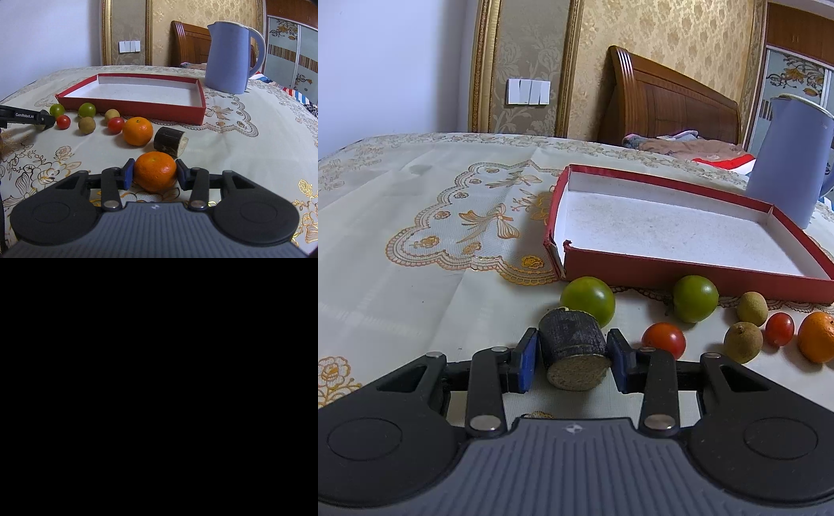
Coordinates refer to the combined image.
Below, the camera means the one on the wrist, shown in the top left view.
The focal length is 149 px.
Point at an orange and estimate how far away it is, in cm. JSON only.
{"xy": [155, 170], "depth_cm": 11.4}
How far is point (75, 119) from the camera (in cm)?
26.1
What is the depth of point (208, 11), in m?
1.206
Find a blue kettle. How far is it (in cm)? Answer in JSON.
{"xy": [230, 57], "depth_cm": 36.5}
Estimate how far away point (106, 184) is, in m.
0.073
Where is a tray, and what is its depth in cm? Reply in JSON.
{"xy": [139, 109], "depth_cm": 25.5}
